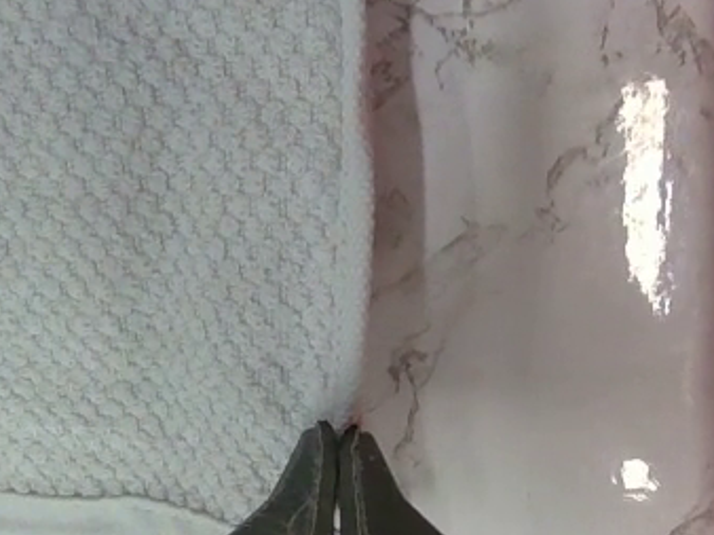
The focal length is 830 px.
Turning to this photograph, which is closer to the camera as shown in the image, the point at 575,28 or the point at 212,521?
the point at 575,28

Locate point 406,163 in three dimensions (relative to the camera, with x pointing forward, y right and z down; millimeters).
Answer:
(147, 9, -18)

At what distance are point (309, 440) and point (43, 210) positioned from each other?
0.219 feet

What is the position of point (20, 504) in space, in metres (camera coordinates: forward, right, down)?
(0.176, -0.074, 0.052)

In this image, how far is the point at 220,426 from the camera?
16.2 cm

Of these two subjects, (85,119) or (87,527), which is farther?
(87,527)

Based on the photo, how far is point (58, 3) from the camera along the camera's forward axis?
0.466 ft

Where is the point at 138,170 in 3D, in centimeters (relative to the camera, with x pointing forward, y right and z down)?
(14.9, -3.9, -1.7)

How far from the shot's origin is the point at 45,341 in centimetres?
16.1

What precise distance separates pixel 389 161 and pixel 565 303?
0.134 feet

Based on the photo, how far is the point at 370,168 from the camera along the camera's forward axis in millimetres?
144

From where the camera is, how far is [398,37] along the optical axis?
0.463 feet

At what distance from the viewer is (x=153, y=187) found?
0.490ft

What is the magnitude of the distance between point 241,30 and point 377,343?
0.061 metres

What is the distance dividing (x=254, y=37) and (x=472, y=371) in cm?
7.2

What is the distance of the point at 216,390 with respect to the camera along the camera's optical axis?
0.523 feet

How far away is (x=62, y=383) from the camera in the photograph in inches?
6.46

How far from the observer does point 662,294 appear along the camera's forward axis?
0.147 meters

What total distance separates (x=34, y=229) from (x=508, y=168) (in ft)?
0.287

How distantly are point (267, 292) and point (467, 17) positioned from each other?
2.31 inches
